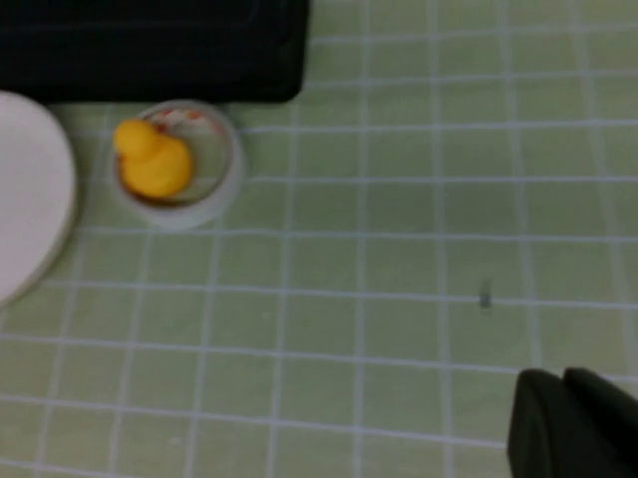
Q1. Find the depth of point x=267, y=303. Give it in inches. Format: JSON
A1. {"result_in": 14.7}

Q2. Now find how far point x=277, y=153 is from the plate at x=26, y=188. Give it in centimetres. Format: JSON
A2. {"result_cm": 18.7}

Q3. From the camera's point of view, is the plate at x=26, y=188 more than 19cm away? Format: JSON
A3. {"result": true}

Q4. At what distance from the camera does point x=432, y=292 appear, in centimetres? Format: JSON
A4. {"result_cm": 35.5}

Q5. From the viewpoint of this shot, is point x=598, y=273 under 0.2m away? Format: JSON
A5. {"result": false}

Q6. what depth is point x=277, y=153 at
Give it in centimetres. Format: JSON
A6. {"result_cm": 41.3}

